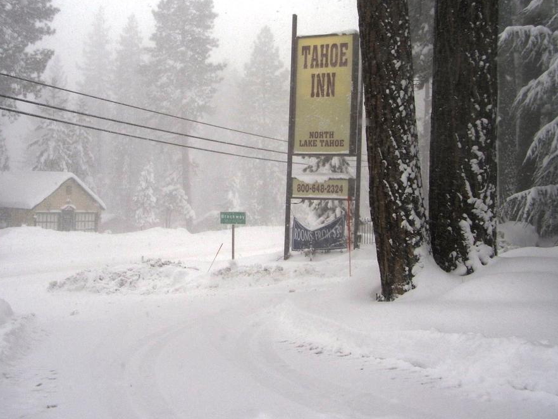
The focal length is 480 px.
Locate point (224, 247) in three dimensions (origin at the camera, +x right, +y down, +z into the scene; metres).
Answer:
(-3.36, 2.30, 29.78)

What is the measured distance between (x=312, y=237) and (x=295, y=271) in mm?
3763

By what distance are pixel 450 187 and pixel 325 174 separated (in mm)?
11407

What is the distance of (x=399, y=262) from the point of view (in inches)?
256

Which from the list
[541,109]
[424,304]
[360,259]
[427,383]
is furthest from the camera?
[360,259]

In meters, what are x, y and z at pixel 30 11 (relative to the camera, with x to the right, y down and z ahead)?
(-15.62, -12.44, 30.15)

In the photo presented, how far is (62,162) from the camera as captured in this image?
4736 cm

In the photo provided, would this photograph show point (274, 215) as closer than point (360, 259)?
No

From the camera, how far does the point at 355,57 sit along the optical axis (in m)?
16.6

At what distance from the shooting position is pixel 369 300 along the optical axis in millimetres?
7051

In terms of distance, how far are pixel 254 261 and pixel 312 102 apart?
21.1 ft

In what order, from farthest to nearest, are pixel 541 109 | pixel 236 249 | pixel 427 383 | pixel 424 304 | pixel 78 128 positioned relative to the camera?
pixel 78 128 → pixel 236 249 → pixel 541 109 → pixel 424 304 → pixel 427 383

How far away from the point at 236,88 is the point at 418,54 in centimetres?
5265

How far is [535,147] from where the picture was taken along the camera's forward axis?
11776 millimetres

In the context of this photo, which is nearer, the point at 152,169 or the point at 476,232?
the point at 476,232

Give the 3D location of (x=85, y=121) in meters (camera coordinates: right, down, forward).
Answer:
(-20.59, -9.37, 51.20)

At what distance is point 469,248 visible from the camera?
21.3 ft

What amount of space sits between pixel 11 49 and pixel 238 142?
104 feet

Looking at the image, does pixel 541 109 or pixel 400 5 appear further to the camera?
pixel 541 109

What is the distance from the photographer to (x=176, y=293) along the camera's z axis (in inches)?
493

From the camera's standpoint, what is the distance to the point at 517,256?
6.95 m

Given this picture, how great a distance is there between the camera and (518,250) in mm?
8194

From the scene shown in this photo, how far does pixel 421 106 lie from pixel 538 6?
33.7 m
